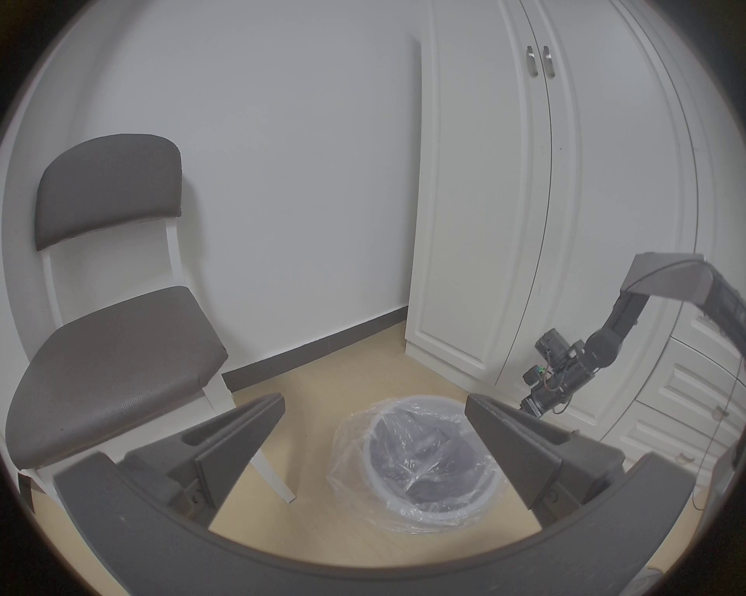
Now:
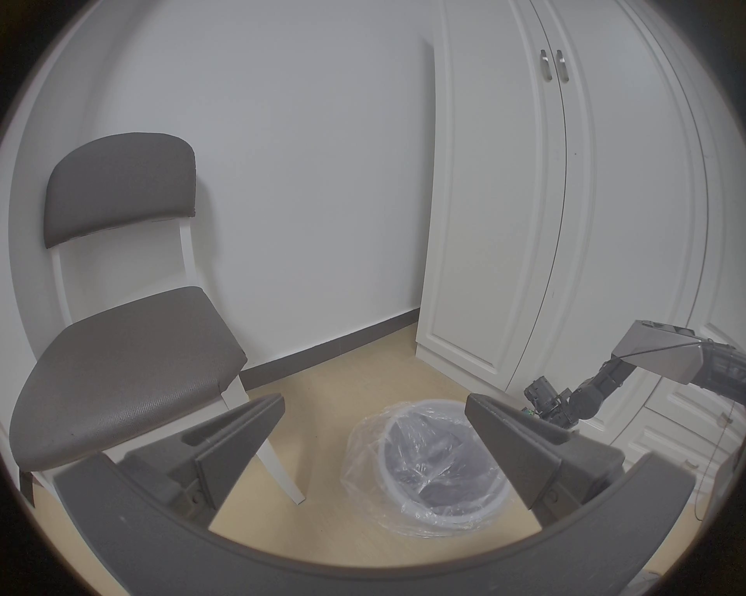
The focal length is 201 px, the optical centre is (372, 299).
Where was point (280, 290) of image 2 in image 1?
[267, 289]
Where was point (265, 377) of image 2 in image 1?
[256, 376]
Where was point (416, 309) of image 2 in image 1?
[404, 306]
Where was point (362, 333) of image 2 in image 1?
[351, 331]
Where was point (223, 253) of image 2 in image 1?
[210, 253]
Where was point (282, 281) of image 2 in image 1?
[269, 280]
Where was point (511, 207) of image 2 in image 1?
[496, 202]
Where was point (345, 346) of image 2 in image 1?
[335, 345]
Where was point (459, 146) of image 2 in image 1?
[444, 143]
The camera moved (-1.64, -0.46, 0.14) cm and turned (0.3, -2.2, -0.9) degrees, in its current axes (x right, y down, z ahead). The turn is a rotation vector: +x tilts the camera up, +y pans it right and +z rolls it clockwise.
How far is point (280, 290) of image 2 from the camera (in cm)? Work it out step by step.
In image 1: (267, 289)
Lens distortion: small
Without the rotation = (267, 289) rotated by (-0.3, 2.2, 0.9) degrees = (277, 289)
Disparity in x = 277 - 280 = -3 px, too small to triangulate
Estimated depth ≈ 61.2 cm
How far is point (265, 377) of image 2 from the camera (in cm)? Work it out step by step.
In image 1: (256, 376)
Lens distortion: too large to triangulate
Estimated depth ≈ 65.5 cm
